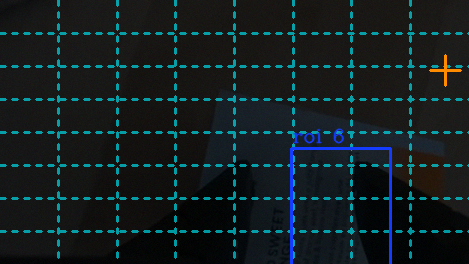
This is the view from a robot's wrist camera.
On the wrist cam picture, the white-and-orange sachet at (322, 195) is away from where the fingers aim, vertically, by 0.1 inches down.
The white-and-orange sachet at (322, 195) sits 4.2 inches from the camera.
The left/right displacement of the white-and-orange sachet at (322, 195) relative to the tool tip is 0.3 inches right.
